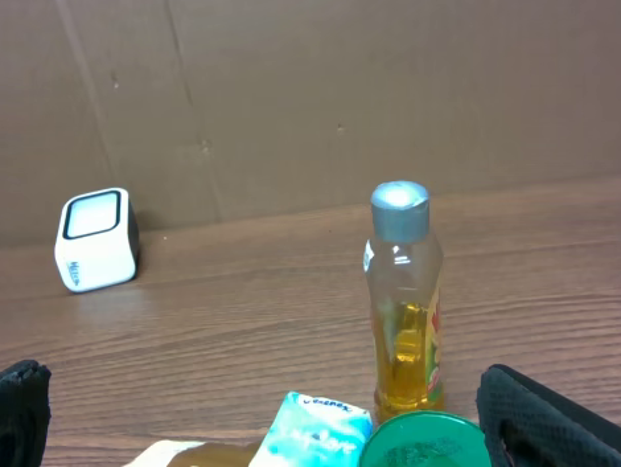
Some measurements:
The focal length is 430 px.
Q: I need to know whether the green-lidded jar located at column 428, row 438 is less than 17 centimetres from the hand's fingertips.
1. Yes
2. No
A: 1
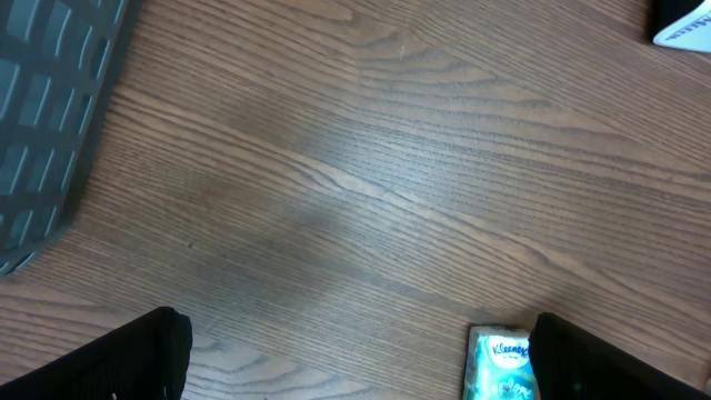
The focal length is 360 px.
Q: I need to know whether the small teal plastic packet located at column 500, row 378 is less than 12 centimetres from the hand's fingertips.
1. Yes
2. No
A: 2
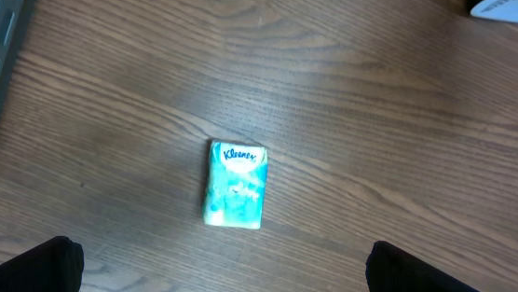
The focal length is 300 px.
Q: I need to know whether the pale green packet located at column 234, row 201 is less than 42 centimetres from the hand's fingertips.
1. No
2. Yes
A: 2
